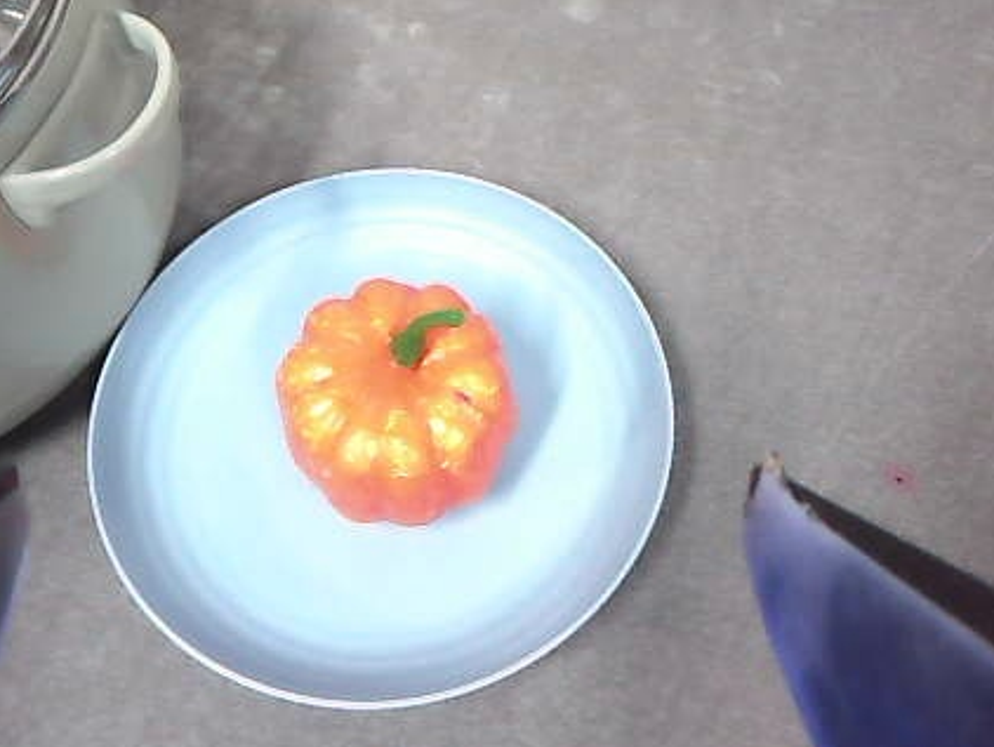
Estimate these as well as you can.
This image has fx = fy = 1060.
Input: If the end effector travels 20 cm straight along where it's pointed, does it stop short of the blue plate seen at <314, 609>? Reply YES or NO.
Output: NO
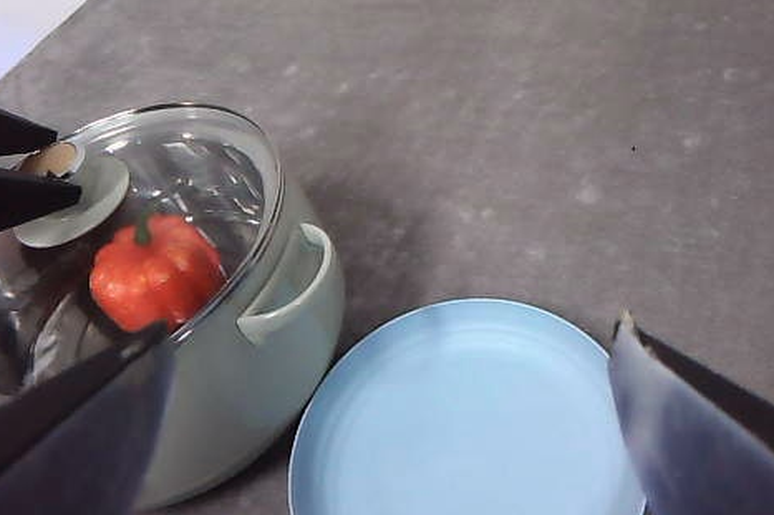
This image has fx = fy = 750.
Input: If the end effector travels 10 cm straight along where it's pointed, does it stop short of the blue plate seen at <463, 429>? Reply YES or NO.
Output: YES
